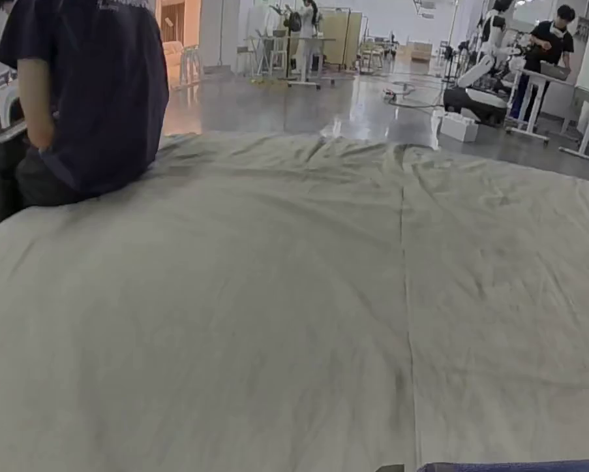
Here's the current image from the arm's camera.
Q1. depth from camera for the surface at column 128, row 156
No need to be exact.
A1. 0.8 metres

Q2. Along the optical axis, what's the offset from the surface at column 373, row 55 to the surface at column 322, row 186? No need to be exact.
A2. -5.5 metres

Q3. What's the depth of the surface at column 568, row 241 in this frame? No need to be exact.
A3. 0.5 metres

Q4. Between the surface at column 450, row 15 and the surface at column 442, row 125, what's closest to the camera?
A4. The surface at column 442, row 125

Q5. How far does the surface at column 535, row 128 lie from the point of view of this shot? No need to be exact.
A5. 3.8 metres

